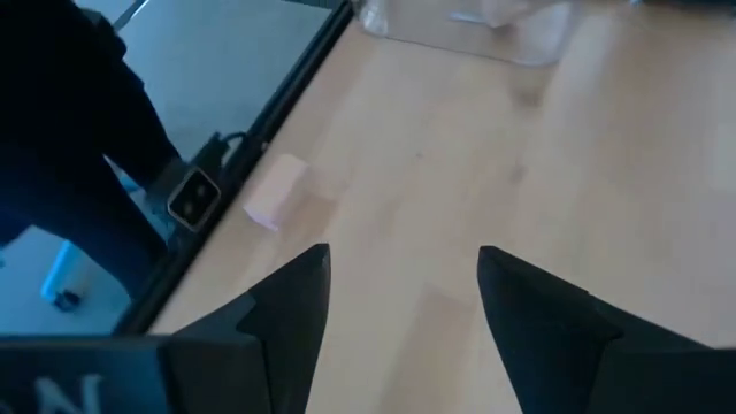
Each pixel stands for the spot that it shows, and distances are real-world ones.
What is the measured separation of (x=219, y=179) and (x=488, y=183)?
249 mm

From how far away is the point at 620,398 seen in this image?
54 mm

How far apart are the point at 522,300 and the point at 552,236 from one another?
25.6 cm

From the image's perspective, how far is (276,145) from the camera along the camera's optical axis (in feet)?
1.25

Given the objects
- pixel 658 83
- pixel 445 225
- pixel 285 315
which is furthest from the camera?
pixel 658 83

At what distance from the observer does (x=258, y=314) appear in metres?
0.07

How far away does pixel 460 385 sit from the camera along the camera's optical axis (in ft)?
0.87

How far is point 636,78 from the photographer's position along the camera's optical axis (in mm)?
371

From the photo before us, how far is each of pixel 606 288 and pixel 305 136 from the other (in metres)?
0.30

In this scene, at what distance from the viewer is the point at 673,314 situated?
0.27 meters

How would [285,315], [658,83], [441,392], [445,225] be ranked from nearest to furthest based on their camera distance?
1. [285,315]
2. [441,392]
3. [445,225]
4. [658,83]

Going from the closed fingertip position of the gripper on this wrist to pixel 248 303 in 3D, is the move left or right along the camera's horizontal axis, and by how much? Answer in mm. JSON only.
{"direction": "left", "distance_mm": 33}

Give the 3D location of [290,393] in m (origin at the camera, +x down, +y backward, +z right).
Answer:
(0.036, -0.072, -0.015)

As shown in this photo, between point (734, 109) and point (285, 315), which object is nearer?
point (285, 315)

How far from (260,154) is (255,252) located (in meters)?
0.11

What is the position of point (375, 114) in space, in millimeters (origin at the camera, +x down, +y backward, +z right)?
(-95, -386, 9)

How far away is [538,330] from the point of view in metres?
0.07

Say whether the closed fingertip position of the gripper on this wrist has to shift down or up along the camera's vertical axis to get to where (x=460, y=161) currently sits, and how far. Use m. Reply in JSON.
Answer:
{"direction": "up", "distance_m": 0.061}

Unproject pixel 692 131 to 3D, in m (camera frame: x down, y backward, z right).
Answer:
(-0.069, -0.338, 0.299)

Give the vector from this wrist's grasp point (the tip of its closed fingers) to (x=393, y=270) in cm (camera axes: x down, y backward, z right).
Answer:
(3.4, -19.9, 1.1)

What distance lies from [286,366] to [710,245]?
1.185 feet

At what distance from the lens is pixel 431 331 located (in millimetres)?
283

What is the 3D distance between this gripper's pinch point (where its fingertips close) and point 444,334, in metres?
0.20

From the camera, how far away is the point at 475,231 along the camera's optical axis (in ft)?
1.04

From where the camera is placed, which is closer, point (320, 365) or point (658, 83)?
point (320, 365)

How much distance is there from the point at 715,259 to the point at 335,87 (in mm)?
371
